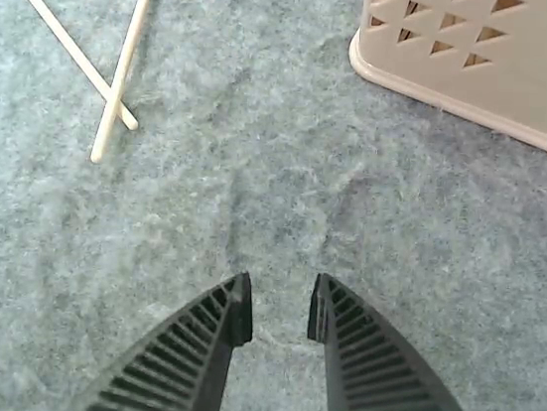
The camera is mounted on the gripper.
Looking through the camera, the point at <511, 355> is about 183 mm away.
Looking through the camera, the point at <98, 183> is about 226 mm away.
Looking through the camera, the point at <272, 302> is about 196 mm away.
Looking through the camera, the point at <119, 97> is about 243 mm away.
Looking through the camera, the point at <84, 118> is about 242 mm away.
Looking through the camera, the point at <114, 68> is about 255 mm away.
